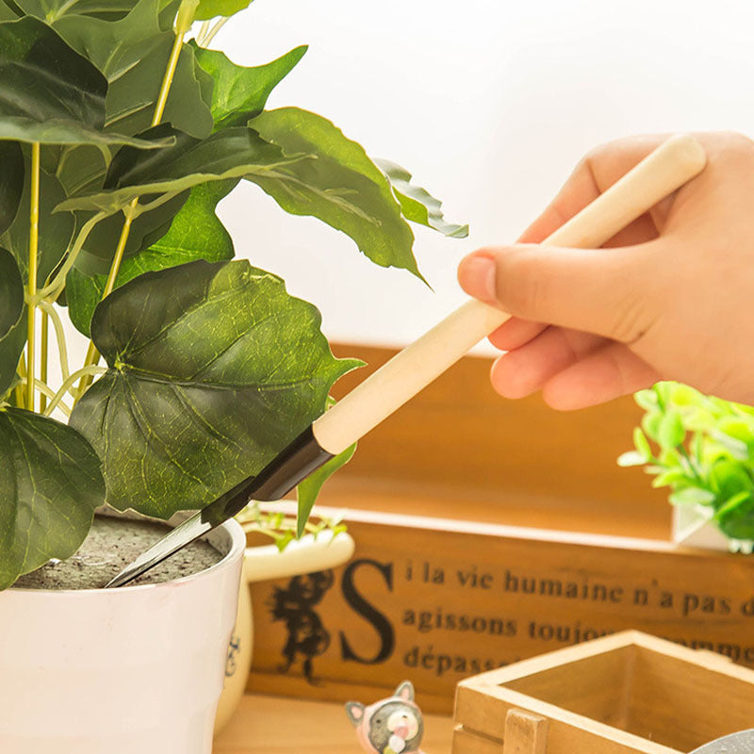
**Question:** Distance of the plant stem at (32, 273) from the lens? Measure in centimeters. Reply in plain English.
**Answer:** Looking through the camera, the plant stem at (32, 273) is about 48.5 centimeters away.

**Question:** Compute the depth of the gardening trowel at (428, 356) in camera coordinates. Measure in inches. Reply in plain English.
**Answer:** Looking through the camera, the gardening trowel at (428, 356) is about 18.7 inches away.

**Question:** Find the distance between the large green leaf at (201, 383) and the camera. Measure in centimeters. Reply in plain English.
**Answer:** The range from the camera to the large green leaf at (201, 383) is 49.2 centimeters.

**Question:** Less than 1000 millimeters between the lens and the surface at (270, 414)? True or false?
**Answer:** true

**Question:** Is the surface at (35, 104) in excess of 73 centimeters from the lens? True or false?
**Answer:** false

